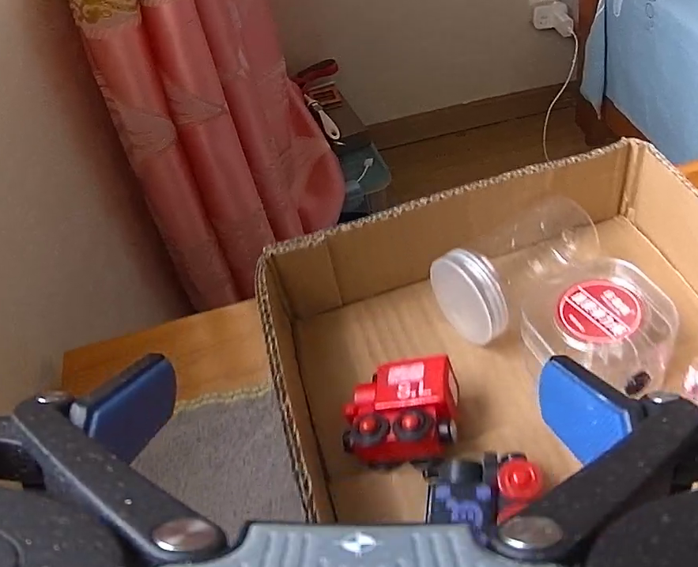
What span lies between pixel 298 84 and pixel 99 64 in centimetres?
70.5

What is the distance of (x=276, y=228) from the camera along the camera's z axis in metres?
0.781

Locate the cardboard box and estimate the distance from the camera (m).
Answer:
(642, 180), 0.347 m

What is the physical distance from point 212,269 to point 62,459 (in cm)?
63.9

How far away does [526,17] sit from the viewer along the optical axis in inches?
49.47

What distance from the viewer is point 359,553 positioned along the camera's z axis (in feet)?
0.187

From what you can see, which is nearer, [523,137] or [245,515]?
[245,515]

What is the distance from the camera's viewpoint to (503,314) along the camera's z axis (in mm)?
298

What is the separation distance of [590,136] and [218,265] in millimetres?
997

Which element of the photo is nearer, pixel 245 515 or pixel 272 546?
pixel 272 546

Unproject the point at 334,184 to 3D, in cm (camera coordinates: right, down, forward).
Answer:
(-2.6, -17.6, 104.5)

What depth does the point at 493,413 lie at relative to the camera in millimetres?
297

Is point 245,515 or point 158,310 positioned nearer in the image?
point 245,515

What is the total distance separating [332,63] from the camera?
1.216 meters

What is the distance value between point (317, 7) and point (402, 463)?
1107 mm

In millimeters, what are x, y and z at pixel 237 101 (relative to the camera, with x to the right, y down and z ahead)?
(-129, -207, 648)

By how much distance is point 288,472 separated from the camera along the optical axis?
11.96 inches

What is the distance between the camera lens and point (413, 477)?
27.8 cm
